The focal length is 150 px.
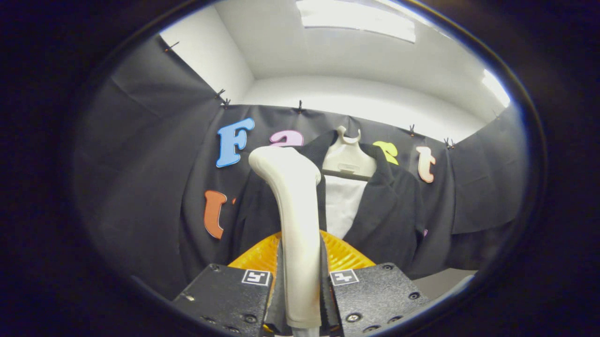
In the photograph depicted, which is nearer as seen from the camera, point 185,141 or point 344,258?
point 344,258

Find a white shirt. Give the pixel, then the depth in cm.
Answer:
[344, 205], 27.7 cm

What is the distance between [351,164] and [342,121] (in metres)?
0.697

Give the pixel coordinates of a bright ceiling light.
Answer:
(356, 18)

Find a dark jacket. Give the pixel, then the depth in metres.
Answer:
(393, 216), 0.261 metres

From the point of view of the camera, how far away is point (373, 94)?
4.610 ft

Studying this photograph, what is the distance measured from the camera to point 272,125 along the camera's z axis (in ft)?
3.015

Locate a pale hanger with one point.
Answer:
[349, 159]

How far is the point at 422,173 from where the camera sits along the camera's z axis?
75.3cm

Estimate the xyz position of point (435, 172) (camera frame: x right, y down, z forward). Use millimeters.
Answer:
(889, -13, 757)

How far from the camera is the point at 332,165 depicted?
327mm

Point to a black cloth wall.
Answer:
(154, 187)

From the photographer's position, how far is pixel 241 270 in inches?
2.45

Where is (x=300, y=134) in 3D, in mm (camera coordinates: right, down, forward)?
(-23, -273, 871)

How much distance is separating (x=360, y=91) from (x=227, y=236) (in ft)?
6.274

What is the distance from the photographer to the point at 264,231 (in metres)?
0.246

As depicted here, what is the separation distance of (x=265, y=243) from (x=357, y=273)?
76mm

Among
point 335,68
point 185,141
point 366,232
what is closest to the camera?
point 366,232

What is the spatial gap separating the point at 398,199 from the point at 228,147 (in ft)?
2.888

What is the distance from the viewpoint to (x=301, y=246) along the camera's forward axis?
0.103m

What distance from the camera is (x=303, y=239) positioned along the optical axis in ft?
0.351

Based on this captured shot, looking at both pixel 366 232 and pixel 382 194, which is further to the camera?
pixel 382 194

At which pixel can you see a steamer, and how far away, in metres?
[296, 220], 0.116 metres
